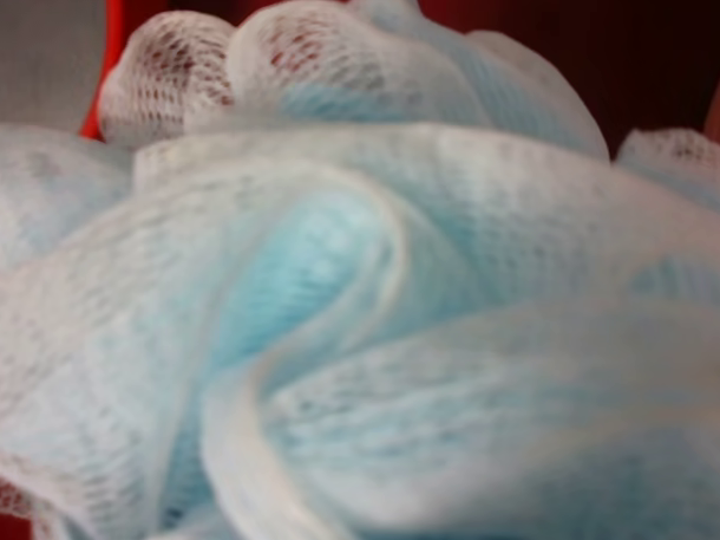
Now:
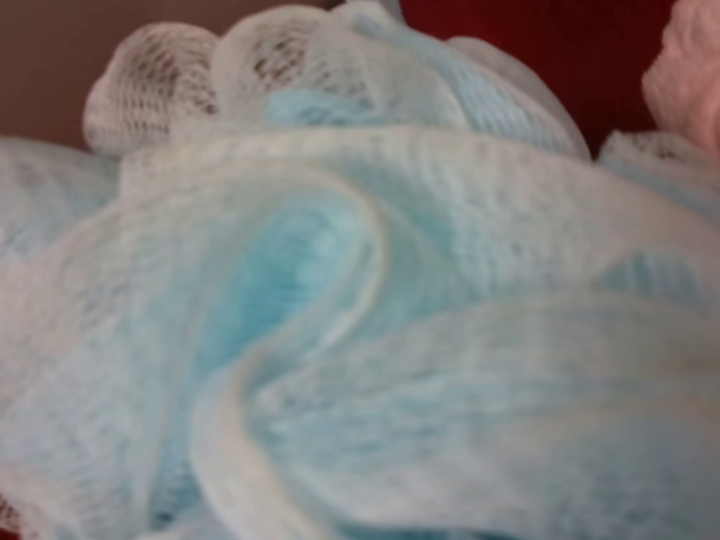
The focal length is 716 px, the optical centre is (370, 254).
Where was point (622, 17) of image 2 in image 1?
out of view
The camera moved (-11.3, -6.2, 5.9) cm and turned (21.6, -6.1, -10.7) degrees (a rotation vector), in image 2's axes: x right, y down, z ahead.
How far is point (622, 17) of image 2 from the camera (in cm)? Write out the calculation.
Match in image 1: out of view, so can't triangulate
Depth: about 25.8 cm
